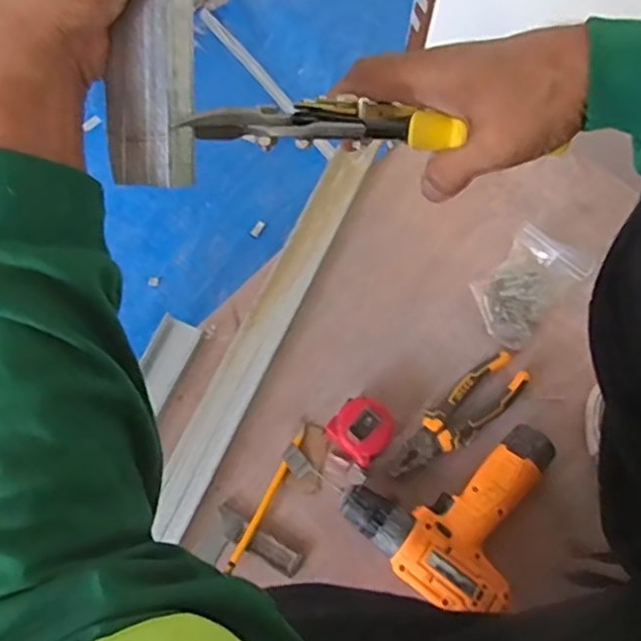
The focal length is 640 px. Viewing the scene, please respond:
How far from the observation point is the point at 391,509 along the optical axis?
0.658m

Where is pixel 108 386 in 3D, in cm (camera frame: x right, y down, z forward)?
(-9.7, 3.0, 29.3)

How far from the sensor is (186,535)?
2.142 feet

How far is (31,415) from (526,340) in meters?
0.612

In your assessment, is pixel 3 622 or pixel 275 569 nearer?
pixel 3 622

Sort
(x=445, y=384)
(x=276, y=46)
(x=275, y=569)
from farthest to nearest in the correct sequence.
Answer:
(x=276, y=46)
(x=445, y=384)
(x=275, y=569)

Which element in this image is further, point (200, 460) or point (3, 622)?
point (200, 460)

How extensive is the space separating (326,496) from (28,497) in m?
0.478

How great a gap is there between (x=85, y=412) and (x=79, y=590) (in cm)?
7.2

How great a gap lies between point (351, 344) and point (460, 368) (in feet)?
0.424

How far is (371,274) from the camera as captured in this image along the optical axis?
2.617 feet

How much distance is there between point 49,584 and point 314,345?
53.8cm

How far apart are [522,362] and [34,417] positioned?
60.6 centimetres

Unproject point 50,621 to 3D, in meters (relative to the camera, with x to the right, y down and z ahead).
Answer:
(-0.100, 0.112, 0.242)

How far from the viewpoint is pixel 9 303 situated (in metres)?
0.262

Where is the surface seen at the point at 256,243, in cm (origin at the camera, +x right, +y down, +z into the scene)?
(-16.0, -19.3, 160.8)

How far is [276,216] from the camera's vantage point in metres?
1.618

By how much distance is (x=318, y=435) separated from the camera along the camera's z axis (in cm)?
72.0

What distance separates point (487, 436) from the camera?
0.711m

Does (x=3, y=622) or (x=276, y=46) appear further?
(x=276, y=46)

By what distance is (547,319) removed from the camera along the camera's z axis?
76.1 cm

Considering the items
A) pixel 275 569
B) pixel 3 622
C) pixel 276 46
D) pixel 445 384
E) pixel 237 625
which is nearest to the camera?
pixel 3 622

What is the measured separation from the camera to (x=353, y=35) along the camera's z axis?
187.4 cm
